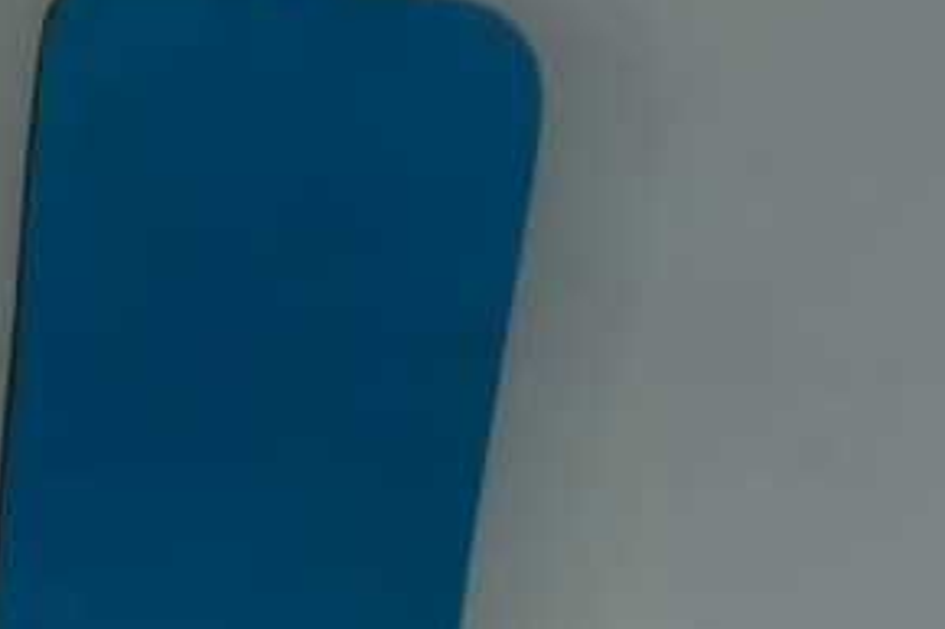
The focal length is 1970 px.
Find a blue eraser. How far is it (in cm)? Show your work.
Position in the image: (252, 480)
Opposite edges: (2, 458), (478, 503)
Apparent size = sqrt((478 - 2)^2 + (503 - 458)^2) = 478 px
Real size ≈ 4.9 cm
Distance from the camera = focal length * real size / apparent size = 1970 * 4.9 / 478 = 20.2 cm
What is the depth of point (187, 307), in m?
0.19
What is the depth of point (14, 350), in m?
0.19
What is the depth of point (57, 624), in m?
0.20
